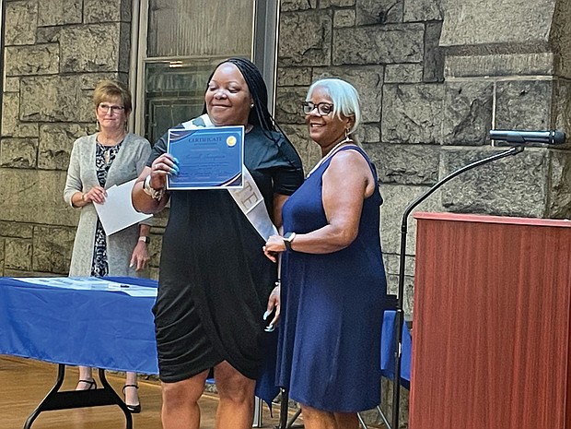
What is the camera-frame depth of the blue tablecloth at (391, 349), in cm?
359.8
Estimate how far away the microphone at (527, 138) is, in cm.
293.2
